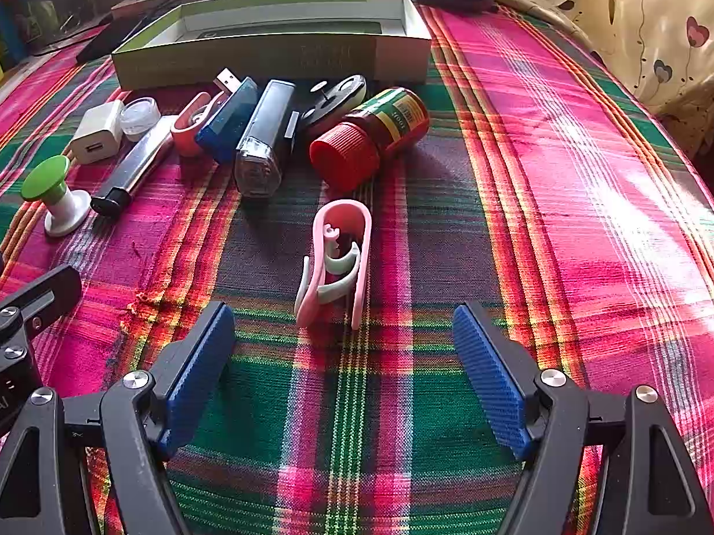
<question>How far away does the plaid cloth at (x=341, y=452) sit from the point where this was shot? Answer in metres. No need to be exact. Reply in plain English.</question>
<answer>The z-distance from the camera to the plaid cloth at (x=341, y=452) is 0.09 m.</answer>
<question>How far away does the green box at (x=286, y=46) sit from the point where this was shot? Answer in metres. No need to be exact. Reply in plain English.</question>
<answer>The z-distance from the camera to the green box at (x=286, y=46) is 0.22 m.</answer>
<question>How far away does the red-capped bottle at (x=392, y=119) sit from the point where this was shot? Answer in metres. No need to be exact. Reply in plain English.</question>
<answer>The z-distance from the camera to the red-capped bottle at (x=392, y=119) is 0.16 m.</answer>
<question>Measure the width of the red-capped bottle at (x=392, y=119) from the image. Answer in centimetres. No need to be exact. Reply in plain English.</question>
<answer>Edge to edge, the red-capped bottle at (x=392, y=119) spans 3 cm.</answer>
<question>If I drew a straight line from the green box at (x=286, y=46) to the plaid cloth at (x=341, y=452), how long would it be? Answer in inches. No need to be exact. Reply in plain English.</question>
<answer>The Euclidean distance from the green box at (x=286, y=46) to the plaid cloth at (x=341, y=452) measures 9 in.</answer>
